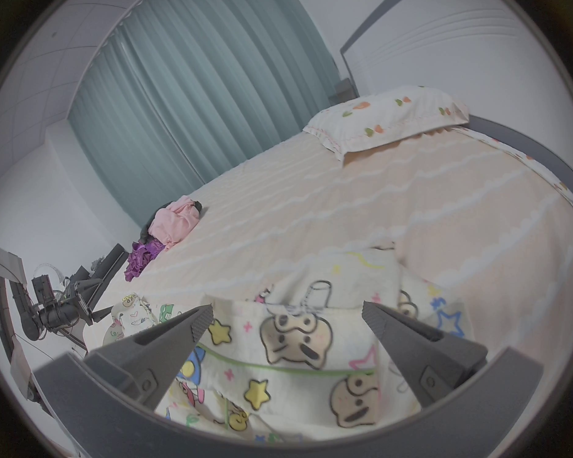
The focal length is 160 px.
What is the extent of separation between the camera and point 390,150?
0.937 feet

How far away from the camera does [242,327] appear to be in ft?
0.360

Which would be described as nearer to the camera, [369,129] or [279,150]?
[369,129]

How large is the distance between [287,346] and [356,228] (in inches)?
5.79

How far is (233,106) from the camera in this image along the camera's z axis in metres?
1.138

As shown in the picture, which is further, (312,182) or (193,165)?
(193,165)

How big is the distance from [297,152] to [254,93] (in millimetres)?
1028

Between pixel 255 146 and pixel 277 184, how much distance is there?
1.190m

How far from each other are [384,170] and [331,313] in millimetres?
261

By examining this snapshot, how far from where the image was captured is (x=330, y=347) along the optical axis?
0.267 feet

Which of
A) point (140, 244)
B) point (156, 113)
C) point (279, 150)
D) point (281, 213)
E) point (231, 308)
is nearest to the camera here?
point (231, 308)

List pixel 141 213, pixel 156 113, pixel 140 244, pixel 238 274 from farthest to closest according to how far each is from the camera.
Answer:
pixel 141 213 → pixel 156 113 → pixel 140 244 → pixel 238 274

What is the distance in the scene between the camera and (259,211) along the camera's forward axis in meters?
0.340

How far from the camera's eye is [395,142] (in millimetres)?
297

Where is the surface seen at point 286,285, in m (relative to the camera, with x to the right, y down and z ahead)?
(0.000, 0.046, 0.125)

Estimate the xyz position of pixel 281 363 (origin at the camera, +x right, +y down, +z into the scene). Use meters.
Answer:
(-0.003, 0.087, 0.084)

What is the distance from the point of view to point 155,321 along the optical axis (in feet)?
0.672

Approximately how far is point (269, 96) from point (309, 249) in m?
1.472

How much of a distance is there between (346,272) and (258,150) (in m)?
1.532

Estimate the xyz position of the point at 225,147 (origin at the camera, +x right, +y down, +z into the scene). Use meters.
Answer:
(-0.591, -0.787, 1.368)

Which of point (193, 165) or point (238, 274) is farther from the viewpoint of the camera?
point (193, 165)

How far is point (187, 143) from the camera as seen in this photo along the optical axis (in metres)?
1.318

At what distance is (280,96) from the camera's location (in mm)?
1098
